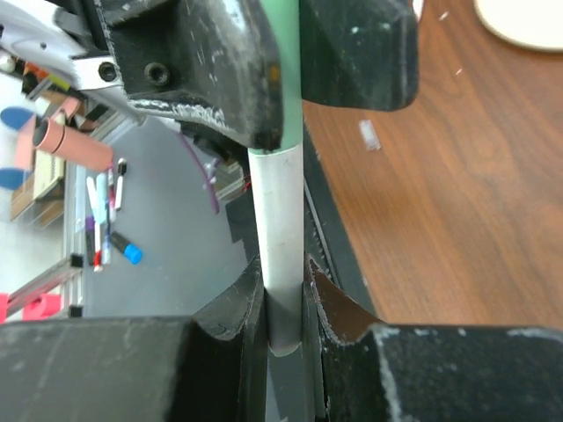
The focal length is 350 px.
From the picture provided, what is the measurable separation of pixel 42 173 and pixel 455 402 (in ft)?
7.638

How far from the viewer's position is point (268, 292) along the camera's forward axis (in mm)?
108

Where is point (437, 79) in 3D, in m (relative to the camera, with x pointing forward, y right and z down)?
(0.409, 0.178, -0.163)

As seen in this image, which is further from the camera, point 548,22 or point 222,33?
point 548,22

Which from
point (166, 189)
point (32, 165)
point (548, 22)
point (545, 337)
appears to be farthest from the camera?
point (32, 165)

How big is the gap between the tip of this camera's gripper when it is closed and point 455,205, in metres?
0.277

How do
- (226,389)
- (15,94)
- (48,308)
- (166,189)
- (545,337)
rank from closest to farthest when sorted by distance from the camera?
(545,337), (226,389), (166,189), (48,308), (15,94)

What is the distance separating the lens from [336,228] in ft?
1.409

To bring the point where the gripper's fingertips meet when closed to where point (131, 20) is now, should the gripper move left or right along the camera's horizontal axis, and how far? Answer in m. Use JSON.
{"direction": "left", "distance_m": 0.040}

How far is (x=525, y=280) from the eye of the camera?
1.022 ft

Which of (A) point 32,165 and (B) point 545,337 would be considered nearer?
(B) point 545,337

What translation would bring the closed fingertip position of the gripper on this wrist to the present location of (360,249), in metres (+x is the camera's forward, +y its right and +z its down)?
(0.256, 0.085, 0.020)

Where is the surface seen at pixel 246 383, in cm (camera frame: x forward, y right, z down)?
(6.3, -0.8, 3.1)

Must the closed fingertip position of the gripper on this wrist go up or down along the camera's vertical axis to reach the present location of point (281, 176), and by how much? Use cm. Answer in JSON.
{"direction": "up", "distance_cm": 2.8}

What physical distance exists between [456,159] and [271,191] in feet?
1.130

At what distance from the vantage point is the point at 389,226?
394 millimetres

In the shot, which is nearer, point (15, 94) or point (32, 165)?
point (32, 165)

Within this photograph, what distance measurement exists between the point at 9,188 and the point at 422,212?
243.7cm

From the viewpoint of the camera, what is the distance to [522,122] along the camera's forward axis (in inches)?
13.68

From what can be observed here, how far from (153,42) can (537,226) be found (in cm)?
35.3

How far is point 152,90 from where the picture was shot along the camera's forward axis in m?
0.099

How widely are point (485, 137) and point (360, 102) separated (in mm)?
363

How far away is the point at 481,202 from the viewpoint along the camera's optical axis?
348 millimetres

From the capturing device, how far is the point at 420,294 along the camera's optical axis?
1.171ft

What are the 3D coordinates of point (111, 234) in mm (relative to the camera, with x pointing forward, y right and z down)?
(662, -341, 34)

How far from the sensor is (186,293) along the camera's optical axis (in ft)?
1.730

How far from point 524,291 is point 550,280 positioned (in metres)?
0.022
